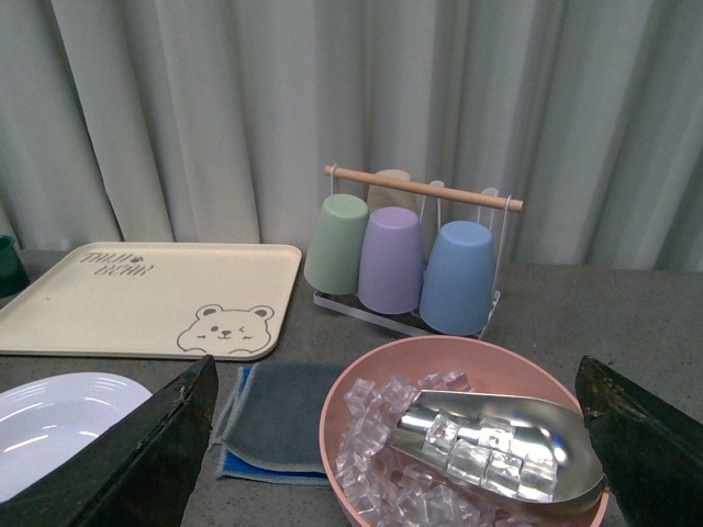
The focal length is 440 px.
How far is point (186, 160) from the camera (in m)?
0.645
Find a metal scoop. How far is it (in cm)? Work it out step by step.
Position in the image: (550, 428)
Opposite edges: (481, 494), (529, 397)
Span in pixels = sqrt((529 - 481)**2 + (494 - 397)**2) = 108 px
Physical span ~ 8.0 cm
Distance = focal length * physical span / span in pixels = 440 * 8.0 / 108 = 32.6 cm
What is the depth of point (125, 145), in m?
0.633
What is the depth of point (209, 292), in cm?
63.3
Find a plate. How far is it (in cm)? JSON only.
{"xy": [52, 416], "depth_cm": 42.7}
